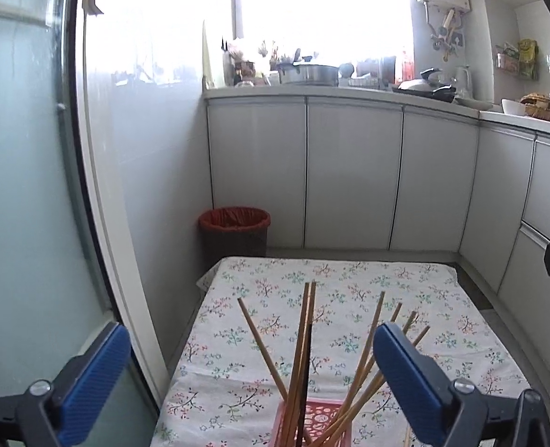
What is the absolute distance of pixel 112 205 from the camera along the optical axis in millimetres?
318

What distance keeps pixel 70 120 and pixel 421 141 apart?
1.205m

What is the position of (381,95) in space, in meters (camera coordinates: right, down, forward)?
(0.424, -0.506, 1.021)

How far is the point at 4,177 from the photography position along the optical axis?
6.36 inches

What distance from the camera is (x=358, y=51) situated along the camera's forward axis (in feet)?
4.821

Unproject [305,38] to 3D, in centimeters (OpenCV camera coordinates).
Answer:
(20.5, -111.0, 149.5)

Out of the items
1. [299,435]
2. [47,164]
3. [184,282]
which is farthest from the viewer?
[184,282]

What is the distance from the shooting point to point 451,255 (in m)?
1.260

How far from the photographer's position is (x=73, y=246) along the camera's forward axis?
0.879 ft

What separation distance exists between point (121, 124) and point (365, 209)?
0.989 meters

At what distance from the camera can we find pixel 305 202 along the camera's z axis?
1208 mm

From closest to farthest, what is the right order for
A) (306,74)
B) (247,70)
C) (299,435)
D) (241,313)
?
(299,435), (241,313), (306,74), (247,70)

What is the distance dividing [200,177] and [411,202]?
0.883 meters

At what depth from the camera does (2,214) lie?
16.2 cm

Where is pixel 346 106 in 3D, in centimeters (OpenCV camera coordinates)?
(28.2, -45.7, 105.5)

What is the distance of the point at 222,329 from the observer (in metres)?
0.486

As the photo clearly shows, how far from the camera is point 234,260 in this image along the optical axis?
2.316ft

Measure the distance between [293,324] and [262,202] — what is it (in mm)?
770

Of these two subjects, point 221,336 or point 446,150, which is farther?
point 446,150

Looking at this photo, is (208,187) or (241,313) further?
(208,187)

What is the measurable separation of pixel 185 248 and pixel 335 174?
65.0 cm

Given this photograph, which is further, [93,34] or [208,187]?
[208,187]

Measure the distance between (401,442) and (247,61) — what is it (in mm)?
1731
